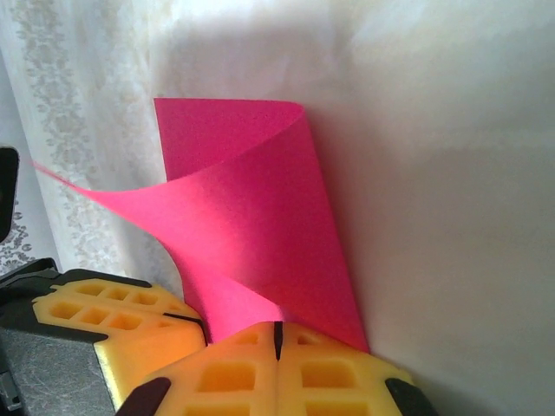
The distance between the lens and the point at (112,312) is 13.3 centimeters.
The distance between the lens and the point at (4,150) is 13.5 centimeters.
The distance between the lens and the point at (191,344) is 13.5 centimeters.
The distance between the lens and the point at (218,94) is 9.4 centimeters.
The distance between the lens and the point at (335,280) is 7.4 centimeters.
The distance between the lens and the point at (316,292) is 7.6 centimeters.
